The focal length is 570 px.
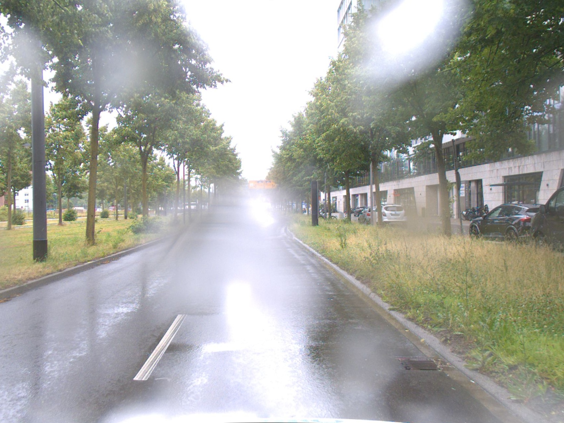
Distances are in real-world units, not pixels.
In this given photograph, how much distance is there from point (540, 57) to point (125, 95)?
1972 centimetres

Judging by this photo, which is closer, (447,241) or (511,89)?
(511,89)

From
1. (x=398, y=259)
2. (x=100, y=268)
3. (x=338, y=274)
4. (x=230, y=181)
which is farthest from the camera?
(x=230, y=181)

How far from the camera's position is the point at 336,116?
26.8m

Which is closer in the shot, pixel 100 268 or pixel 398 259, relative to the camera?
pixel 398 259

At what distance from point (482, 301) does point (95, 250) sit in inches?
507

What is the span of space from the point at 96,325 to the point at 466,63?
9006mm

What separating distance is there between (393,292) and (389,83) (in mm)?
11096

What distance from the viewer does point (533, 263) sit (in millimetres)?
11582

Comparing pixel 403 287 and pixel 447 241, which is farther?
pixel 447 241

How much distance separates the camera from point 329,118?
2693cm

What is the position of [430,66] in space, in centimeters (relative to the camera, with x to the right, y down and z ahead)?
(331, -307, 1271)

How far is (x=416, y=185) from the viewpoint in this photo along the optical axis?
68907 mm

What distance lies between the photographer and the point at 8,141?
3682cm

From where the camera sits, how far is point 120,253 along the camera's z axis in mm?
16818

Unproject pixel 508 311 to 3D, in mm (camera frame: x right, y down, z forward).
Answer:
(2692, 1129, 6825)

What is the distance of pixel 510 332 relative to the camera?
5561mm

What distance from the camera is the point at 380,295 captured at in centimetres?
971

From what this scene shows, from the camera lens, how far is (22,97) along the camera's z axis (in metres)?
37.5

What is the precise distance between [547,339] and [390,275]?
4894 millimetres

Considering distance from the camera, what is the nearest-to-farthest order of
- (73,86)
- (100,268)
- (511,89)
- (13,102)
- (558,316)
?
(558,316), (511,89), (100,268), (73,86), (13,102)

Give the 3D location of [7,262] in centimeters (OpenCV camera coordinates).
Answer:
(-707, 125, 1450)

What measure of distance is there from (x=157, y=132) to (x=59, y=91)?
42.3ft
